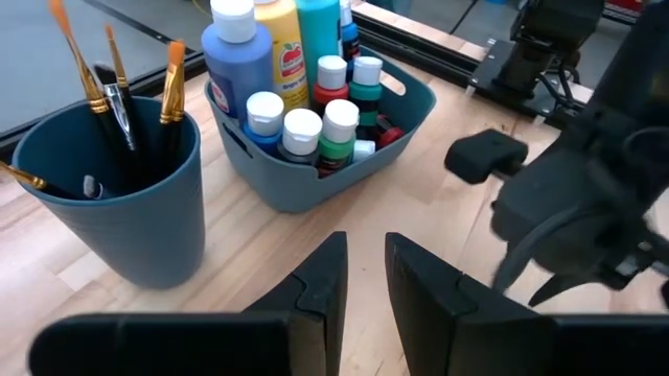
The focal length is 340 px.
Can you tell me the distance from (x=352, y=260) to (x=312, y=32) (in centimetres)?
20.8

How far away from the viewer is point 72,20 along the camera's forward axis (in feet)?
6.720

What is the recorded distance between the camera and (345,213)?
329mm

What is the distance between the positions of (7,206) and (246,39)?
24.8 centimetres

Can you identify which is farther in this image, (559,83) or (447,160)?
(559,83)

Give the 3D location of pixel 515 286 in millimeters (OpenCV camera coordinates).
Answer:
(161, 86, 303)

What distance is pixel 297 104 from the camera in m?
0.333

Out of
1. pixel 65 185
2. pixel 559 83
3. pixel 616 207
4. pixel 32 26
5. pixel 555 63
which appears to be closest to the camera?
pixel 616 207

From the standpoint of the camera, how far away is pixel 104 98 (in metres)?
0.197

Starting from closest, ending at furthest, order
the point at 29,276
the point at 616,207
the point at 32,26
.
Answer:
the point at 616,207 → the point at 29,276 → the point at 32,26

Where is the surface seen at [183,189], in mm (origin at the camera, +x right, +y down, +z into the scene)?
(-85, -1, 187)

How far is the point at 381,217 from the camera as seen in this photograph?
0.332 metres

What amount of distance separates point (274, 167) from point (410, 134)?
15.4 cm

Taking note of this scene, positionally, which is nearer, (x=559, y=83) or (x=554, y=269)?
(x=554, y=269)

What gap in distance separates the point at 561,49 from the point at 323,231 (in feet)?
1.337

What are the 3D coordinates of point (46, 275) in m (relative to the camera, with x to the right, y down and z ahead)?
(-0.216, 0.063, 0.248)

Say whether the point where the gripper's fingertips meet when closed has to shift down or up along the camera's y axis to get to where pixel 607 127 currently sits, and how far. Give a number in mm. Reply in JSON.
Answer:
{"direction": "up", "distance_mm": 53}

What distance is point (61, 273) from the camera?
0.824 feet

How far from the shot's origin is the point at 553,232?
163 millimetres

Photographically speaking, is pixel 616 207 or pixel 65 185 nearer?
pixel 616 207

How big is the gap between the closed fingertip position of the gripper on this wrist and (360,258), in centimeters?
19.3

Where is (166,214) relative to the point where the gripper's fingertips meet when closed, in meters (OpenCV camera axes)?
(-0.105, -0.006, 0.078)

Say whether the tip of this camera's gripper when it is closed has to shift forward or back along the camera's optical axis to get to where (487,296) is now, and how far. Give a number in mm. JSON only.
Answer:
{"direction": "back", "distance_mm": 45}

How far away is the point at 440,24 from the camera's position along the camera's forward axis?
2.892m

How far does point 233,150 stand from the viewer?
0.312 m

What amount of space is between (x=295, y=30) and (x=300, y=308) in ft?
0.930

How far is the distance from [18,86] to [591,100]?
2230 mm
